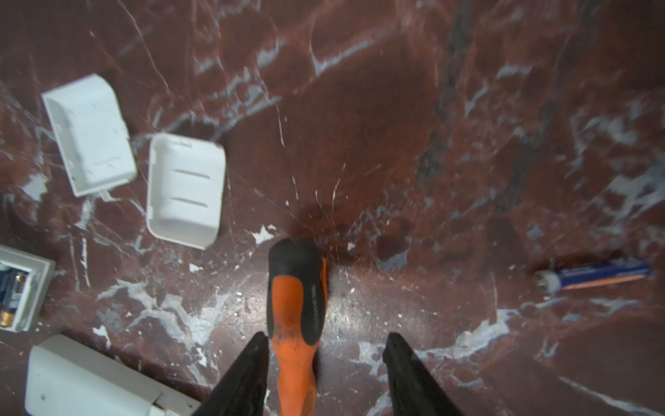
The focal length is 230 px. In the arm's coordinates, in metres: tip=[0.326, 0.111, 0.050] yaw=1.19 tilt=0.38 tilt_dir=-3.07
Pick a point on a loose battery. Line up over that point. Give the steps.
Loose battery: pixel (593, 276)
Spot straight below the gripper: (329, 308)
Gap right in the image: about 0.124 m
Gap up in the image: about 0.019 m
Image right, in the arm's axes = (cos(yaw), sin(yaw)) = (cos(1.19), sin(1.19)) = (0.372, 0.928)
Image up, in the arm's axes = (-sin(yaw), cos(yaw)) = (-0.928, 0.372)
Move = gap right * image right + gap up * image up = 0.124 * (0.372, 0.928) + 0.019 * (-0.928, 0.372) = (0.028, 0.122) m
Goal = tip + move = (0.326, 0.111) + (0.028, 0.122) = (0.354, 0.233) m
Length of the move = sqrt(0.028^2 + 0.122^2) = 0.125 m
Lined up before moving (within 0.02 m)? 0.125 >= 0.02, so no
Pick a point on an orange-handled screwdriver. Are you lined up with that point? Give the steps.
Orange-handled screwdriver: pixel (294, 306)
Spot straight below the gripper: (329, 308)
Gap right in the image: about -0.015 m
Gap up in the image: about 0.007 m
Image right, in the arm's axes = (cos(yaw), sin(yaw)) = (cos(1.19), sin(1.19)) = (0.372, 0.928)
Image up, in the arm's axes = (-sin(yaw), cos(yaw)) = (-0.928, 0.372)
Move = gap right * image right + gap up * image up = -0.015 * (0.372, 0.928) + 0.007 * (-0.928, 0.372) = (-0.012, -0.011) m
Goal = tip + move = (0.326, 0.111) + (-0.012, -0.011) = (0.314, 0.100) m
Length of the move = sqrt((-0.012)^2 + (-0.011)^2) = 0.016 m
Lined up (within 0.02 m)? 0.016 < 0.02, so yes
